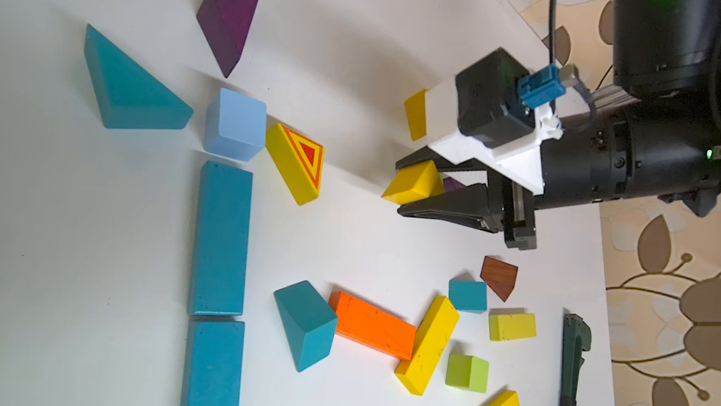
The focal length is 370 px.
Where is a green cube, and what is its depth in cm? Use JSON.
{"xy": [467, 369], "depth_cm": 36.3}
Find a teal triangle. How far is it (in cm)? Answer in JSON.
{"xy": [137, 101], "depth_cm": 19.5}
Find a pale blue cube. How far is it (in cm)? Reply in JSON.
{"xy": [236, 115], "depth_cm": 23.0}
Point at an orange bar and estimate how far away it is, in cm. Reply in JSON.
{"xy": [368, 326], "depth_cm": 29.9}
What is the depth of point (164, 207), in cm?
22.2
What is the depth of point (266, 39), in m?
0.284
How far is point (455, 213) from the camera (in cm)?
27.5
